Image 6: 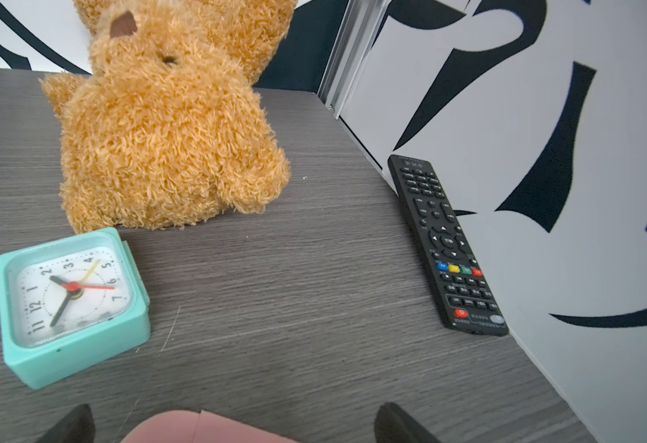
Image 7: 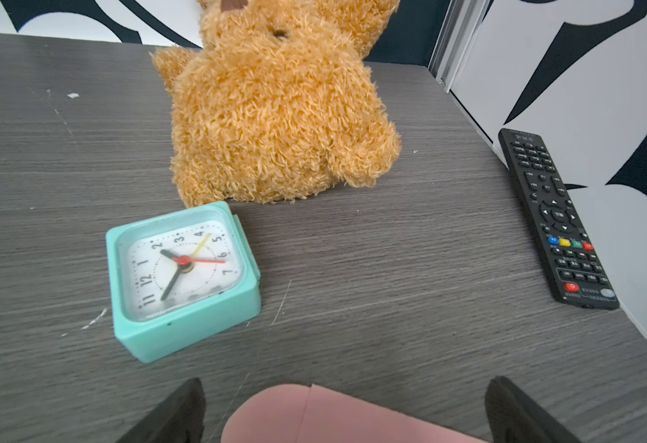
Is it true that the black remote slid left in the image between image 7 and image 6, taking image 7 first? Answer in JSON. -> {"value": "yes"}
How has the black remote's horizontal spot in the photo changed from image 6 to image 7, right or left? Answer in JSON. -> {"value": "right"}
